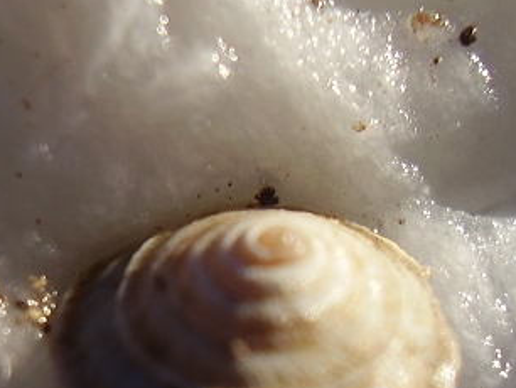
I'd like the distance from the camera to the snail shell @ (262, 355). 3.3 centimetres
